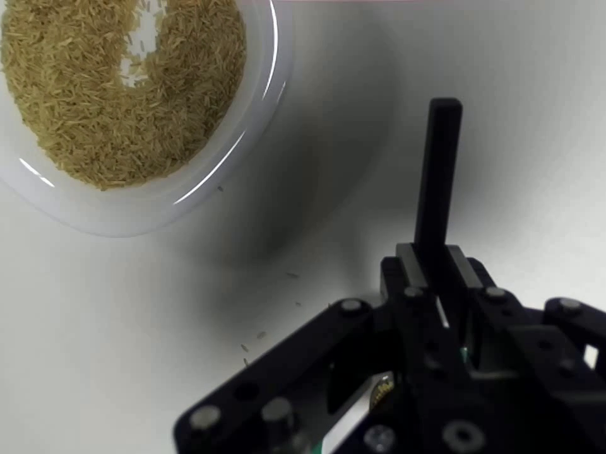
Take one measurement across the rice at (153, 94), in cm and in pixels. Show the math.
True span ≈ 14.6 cm
Endpoints: (12, 94), (234, 94)
Span in the image = 234 − 12 = 222 px
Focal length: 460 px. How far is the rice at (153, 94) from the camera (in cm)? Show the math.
Distance = focal length × true span / span in the image = 460 × 14.6 / 222 = 30.3 cm
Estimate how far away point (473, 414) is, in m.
0.078
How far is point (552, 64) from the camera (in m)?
0.279
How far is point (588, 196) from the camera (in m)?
0.286
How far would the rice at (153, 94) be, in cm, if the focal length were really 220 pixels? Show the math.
Distance = focal length × true span / span in the image = 220 × 14.6 / 222 = 14.5 cm
